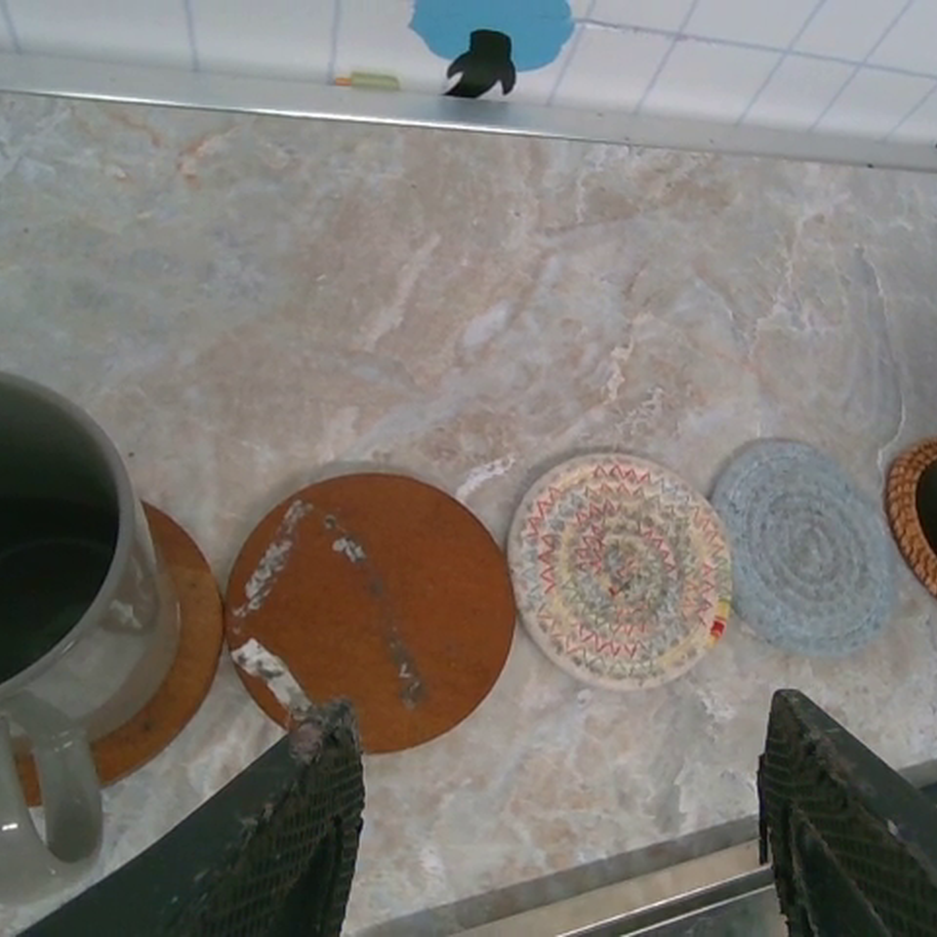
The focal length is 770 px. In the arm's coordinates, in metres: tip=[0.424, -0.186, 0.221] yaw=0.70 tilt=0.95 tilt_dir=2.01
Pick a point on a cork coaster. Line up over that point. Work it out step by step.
Cork coaster: at (145, 736)
Going straight down, the gripper lands at: (367, 793)
Offset right in the image ≈ -0.076 m
Offset up in the image ≈ 0.017 m
Image right, in the arm's axes = (cos(yaw), sin(yaw)) = (cos(0.70), sin(0.70)) = (0.765, 0.644)
Image up, in the arm's axes = (-sin(yaw), cos(yaw)) = (-0.644, 0.765)
Move = offset right × image right + offset up × image up = -0.076 × (0.765, 0.644) + 0.017 × (-0.644, 0.765) = (-0.069, -0.036) m
New position = tip + move = (0.424, -0.186) + (-0.069, -0.036) = (0.355, -0.222) m
Distance to move = √((-0.069)² + (-0.036)²) = 0.078 m
Lined up before the move (within 0.02 m)? 0.078 ≥ 0.02, so no
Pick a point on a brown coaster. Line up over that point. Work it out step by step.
Brown coaster: at (369, 596)
Going straight down, the gripper lands at: (367, 793)
Offset right in the image ≈ -0.007 m
Offset up in the image ≈ 0.071 m
Image right, in the arm's axes = (cos(yaw), sin(yaw)) = (cos(0.70), sin(0.70)) = (0.765, 0.644)
Image up, in the arm's axes = (-sin(yaw), cos(yaw)) = (-0.644, 0.765)
Move = offset right × image right + offset up × image up = -0.007 × (0.765, 0.644) + 0.071 × (-0.644, 0.765) = (-0.051, 0.050) m
New position = tip + move = (0.424, -0.186) + (-0.051, 0.050) = (0.373, -0.136) m
Distance to move = √((-0.051)² + 0.050²) = 0.071 m
Lined up before the move (within 0.02 m)? 0.071 ≥ 0.02, so no
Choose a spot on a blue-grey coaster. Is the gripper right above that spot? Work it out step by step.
Blue-grey coaster: at (809, 537)
Going straight down, the gripper lands at: (367, 793)
Offset right in the image ≈ 0.202 m
Offset up in the image ≈ 0.117 m
Image right, in the arm's axes = (cos(yaw), sin(yaw)) = (cos(0.70), sin(0.70)) = (0.765, 0.644)
Image up, in the arm's axes = (-sin(yaw), cos(yaw)) = (-0.644, 0.765)
Move = offset right × image right + offset up × image up = 0.202 × (0.765, 0.644) + 0.117 × (-0.644, 0.765) = (0.079, 0.220) m
New position = tip + move = (0.424, -0.186) + (0.079, 0.220) = (0.503, 0.034) m
Distance to move = √(0.079² + 0.220²) = 0.234 m
Lined up (within 0.02 m)? 0.234 ≥ 0.02, so no
